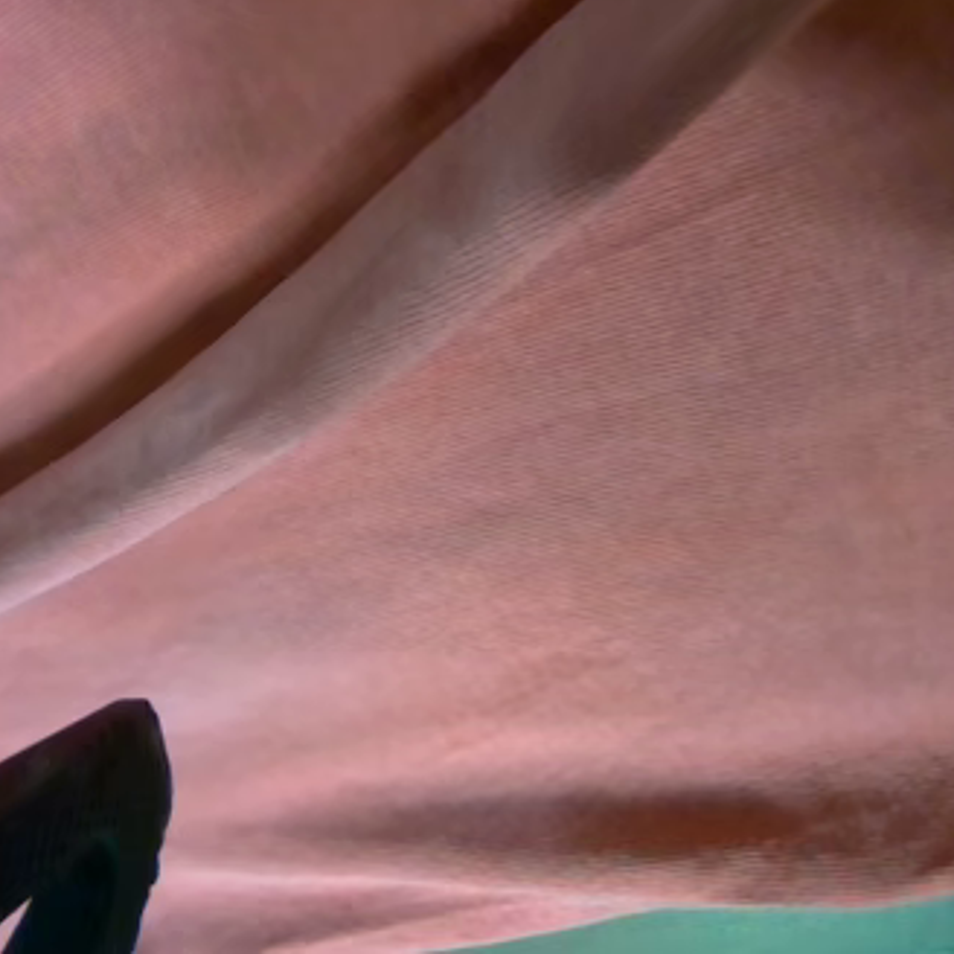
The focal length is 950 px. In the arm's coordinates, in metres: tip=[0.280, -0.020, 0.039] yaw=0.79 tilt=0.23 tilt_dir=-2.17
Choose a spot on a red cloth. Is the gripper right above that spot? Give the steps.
Red cloth: at (661, 461)
Where the gripper would land: (702, 505)
Offset right in the image ≈ -0.006 m
Offset up in the image ≈ 0.006 m
Image right, in the arm's axes = (cos(yaw), sin(yaw)) = (cos(0.79), sin(0.79)) = (0.704, 0.710)
Image up, in the arm's axes = (-sin(yaw), cos(yaw)) = (-0.710, 0.704)
Move = offset right · image right + offset up · image up = -0.006 · (0.704, 0.710) + 0.006 · (-0.710, 0.704) = (-0.008, 0.000) m
Target = tip + move = (0.280, -0.020) + (-0.008, 0.000) = (0.272, -0.020) m
Length of the move = √((-0.008)² + 0.000²) = 0.008 m
Lined up (within 0.02 m)? 0.008 < 0.02, so yes
